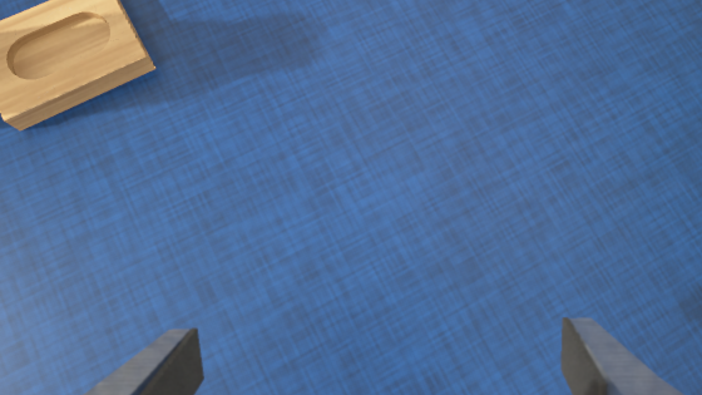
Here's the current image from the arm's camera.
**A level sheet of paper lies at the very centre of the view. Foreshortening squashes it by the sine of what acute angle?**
76 deg

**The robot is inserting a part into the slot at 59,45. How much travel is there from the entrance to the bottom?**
6 mm

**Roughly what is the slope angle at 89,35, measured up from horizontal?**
0 deg

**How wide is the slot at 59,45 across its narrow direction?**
26 mm

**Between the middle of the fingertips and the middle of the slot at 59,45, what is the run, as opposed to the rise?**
211 mm

